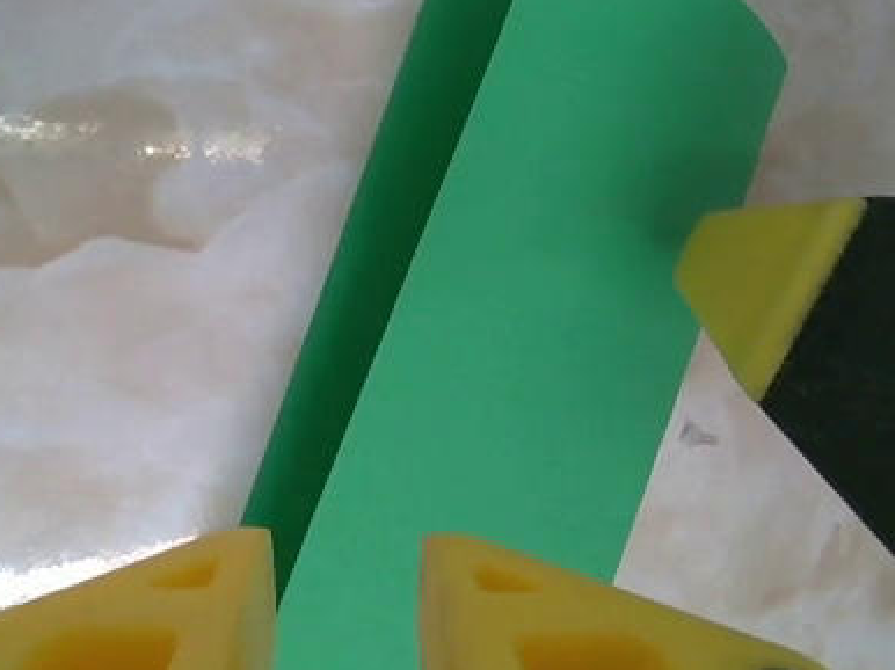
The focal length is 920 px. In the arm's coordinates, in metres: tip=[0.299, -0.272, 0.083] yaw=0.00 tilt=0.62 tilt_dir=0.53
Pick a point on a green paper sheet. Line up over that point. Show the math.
Green paper sheet: pixel (513, 406)
Where the gripper would land: (133, 391)
Offset right in the picture ≈ 0.075 m
Offset up in the picture ≈ -0.013 m
Picture right, in the arm's axes = (cos(yaw), sin(yaw)) = (cos(0.00), sin(0.00)) = (1.000, 0.000)
Picture up, in the arm's axes = (-sin(yaw), cos(yaw)) = (0.000, 1.000)
Move = offset right × picture right + offset up × picture up = 0.075 × (1.000, 0.000) + (-0.013) × (0.000, 1.000) = (0.075, -0.013) m
New position = tip + move = (0.299, -0.272) + (0.075, -0.013) = (0.374, -0.285) m
Distance to move = √(0.075² + (-0.013)²) = 0.076 m
Lined up to begin with (within 0.02 m)? 0.076 ≥ 0.02, so no
